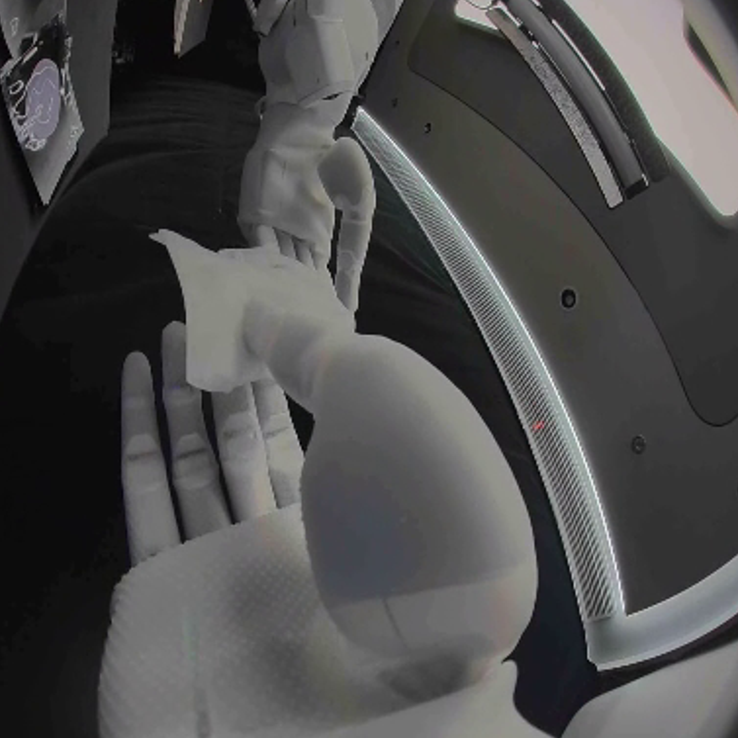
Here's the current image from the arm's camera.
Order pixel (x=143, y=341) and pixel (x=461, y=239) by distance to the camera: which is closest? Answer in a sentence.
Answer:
Comparing pixel (x=143, y=341) and pixel (x=461, y=239), the smaller distance from the camera belongs to pixel (x=143, y=341).
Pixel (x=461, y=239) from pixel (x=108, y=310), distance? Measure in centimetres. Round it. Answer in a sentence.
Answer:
Measured point to point, pixel (x=461, y=239) and pixel (x=108, y=310) are 185 cm apart.
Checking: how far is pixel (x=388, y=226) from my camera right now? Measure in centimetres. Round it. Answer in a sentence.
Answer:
Along the camera's viewing axis, pixel (x=388, y=226) is 159 cm out.
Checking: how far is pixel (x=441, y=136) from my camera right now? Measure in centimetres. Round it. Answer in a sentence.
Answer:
The range from the camera to pixel (x=441, y=136) is 165 cm.
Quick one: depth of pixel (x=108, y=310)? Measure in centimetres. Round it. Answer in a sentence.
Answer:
Pixel (x=108, y=310) lies at roughly 47 cm from the camera.
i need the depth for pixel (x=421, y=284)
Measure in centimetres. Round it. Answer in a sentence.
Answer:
The photo places pixel (x=421, y=284) at a depth of 146 cm.
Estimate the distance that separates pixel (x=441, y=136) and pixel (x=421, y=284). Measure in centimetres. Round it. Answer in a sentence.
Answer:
The direct distance between pixel (x=441, y=136) and pixel (x=421, y=284) works out to 104 cm.
